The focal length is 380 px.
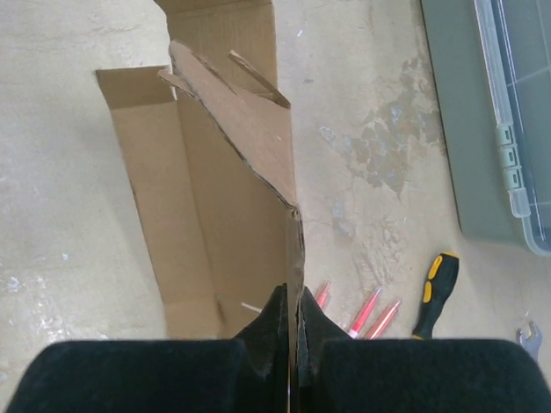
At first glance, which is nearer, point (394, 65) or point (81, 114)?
point (81, 114)

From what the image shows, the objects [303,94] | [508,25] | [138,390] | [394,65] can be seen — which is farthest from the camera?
[394,65]

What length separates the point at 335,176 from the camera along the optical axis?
40.8 centimetres

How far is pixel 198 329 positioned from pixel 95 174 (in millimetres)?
169

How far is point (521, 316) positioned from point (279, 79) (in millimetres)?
408

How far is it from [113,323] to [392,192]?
1.019 ft

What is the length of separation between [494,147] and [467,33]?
0.382ft

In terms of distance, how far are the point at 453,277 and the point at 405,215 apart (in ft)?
0.273

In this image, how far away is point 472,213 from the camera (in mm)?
406

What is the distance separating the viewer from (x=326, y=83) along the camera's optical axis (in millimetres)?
414

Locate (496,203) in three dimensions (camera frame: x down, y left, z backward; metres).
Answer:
(-0.003, -0.219, -0.362)

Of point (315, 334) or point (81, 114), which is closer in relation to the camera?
point (315, 334)

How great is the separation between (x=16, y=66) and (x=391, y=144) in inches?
14.62

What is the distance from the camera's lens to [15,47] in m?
0.349

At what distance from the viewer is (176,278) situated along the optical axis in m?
0.345

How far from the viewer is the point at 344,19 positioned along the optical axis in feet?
1.397

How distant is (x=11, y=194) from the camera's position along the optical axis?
0.338 m

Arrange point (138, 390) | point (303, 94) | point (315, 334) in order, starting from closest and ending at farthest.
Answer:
point (138, 390) < point (315, 334) < point (303, 94)

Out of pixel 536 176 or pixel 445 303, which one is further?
pixel 445 303

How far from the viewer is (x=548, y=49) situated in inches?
11.61

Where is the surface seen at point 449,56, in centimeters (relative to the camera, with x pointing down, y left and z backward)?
(-16.3, -18.9, -40.3)

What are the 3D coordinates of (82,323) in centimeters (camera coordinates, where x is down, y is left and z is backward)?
(10.3, 17.0, -34.2)

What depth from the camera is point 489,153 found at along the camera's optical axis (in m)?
0.360
